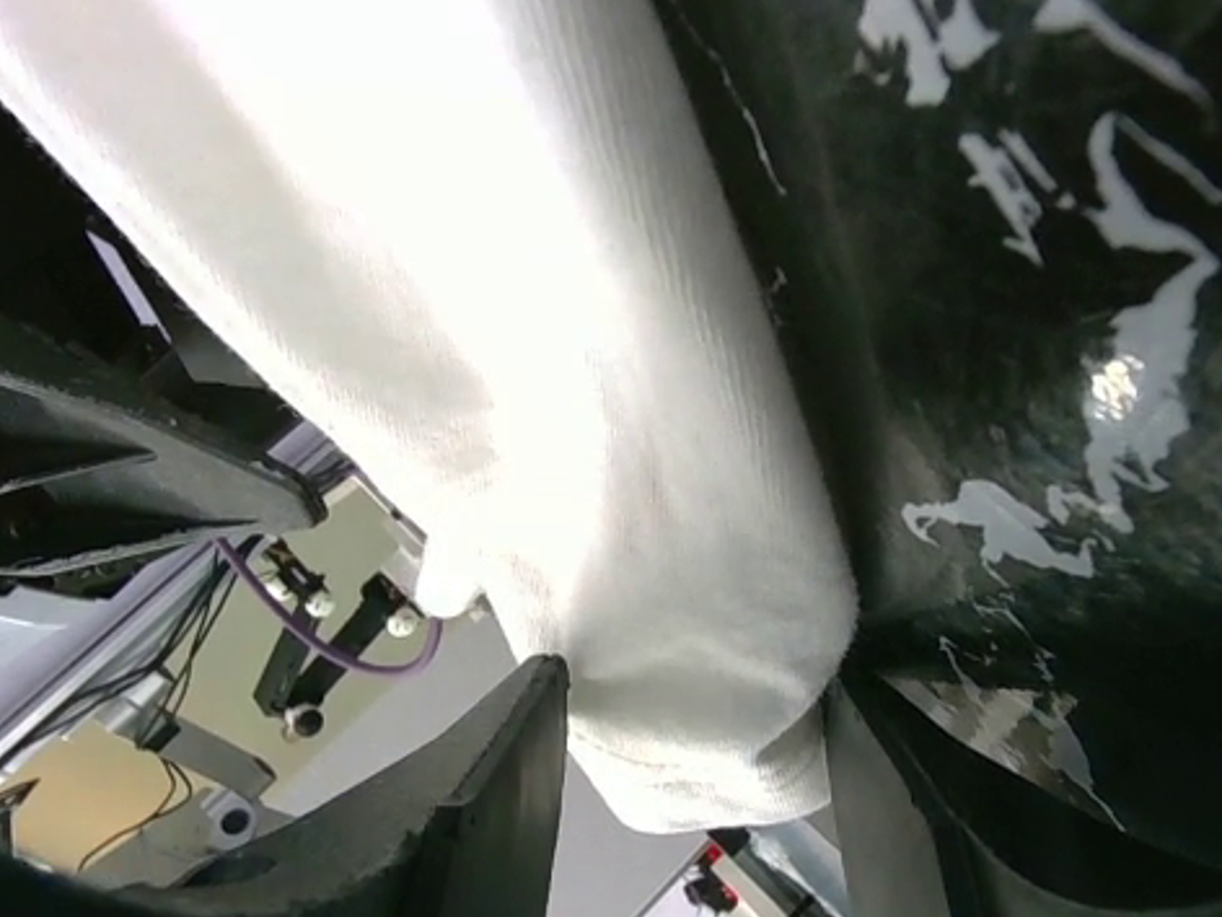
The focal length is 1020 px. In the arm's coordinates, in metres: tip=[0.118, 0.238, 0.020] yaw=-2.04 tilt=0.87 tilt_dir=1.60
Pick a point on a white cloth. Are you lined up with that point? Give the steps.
White cloth: pixel (394, 138)
Going straight down, the gripper lands at: (694, 676)
Offset right in the image ≈ -0.042 m
Offset up in the image ≈ 0.075 m
Image right, in the arm's axes = (cos(yaw), sin(yaw)) = (cos(-2.04), sin(-2.04)) = (-0.452, -0.892)
Image up, in the arm's axes = (-sin(yaw), cos(yaw)) = (0.892, -0.452)
Move = offset right × image right + offset up × image up = -0.042 × (-0.452, -0.892) + 0.075 × (0.892, -0.452) = (0.086, 0.004) m
Target = tip + move = (0.118, 0.238) + (0.086, 0.004) = (0.204, 0.242) m
Length of the move = √(0.086² + 0.004²) = 0.086 m
Lined up (within 0.02 m)? 0.086 ≥ 0.02, so no
